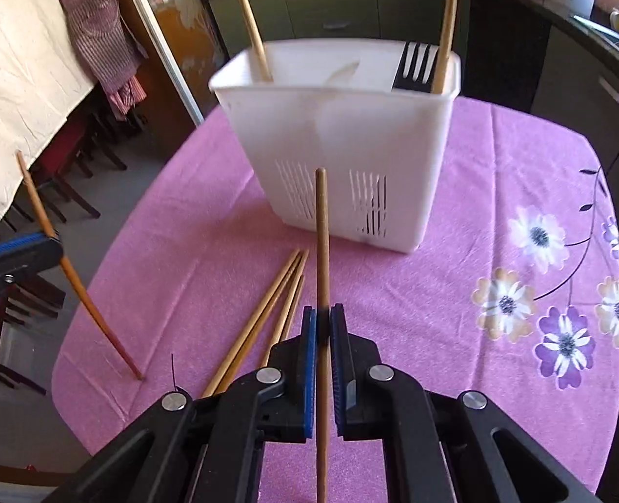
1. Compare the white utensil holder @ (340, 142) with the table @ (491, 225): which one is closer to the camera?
white utensil holder
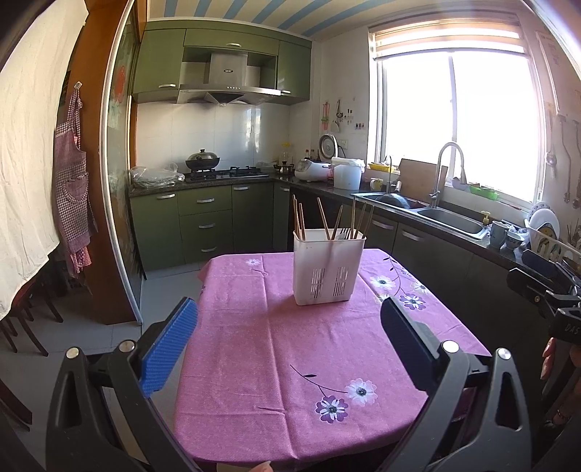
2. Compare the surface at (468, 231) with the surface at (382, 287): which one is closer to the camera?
surface at (382, 287)
